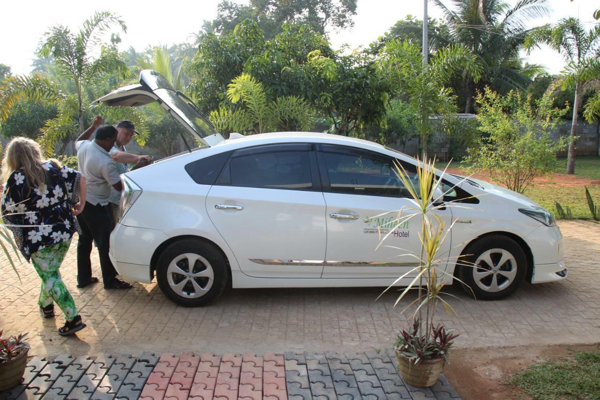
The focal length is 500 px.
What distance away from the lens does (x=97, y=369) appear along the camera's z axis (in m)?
3.81

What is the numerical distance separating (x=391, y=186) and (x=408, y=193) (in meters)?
0.21

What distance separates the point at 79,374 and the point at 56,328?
1.09m

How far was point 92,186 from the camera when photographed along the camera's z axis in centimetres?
554

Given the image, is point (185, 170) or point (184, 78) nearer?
point (185, 170)

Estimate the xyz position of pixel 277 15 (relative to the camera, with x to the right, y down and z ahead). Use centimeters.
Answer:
(-163, -1349, 3634)

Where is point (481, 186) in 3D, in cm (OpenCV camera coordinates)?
(203, -15, 558)

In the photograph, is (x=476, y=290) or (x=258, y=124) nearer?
(x=476, y=290)

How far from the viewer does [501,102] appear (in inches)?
428

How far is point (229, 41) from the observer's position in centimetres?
1049

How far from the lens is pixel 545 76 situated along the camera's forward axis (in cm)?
2955

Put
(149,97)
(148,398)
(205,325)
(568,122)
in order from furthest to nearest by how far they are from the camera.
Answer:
(568,122)
(149,97)
(205,325)
(148,398)

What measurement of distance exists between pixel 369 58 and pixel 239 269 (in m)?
7.21

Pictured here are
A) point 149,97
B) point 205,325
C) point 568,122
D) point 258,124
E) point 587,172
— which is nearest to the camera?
point 205,325

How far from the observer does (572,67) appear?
589 inches

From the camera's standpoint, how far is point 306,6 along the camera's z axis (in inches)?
1435

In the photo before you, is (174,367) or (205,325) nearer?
(174,367)

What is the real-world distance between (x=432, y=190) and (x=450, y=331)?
106 cm

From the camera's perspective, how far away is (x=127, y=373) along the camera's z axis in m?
3.74

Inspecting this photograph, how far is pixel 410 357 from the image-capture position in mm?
3512

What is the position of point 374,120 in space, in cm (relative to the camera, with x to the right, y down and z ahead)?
(167, -179, 1116)

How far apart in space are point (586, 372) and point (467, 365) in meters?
0.86

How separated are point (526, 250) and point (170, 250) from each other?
3682 millimetres
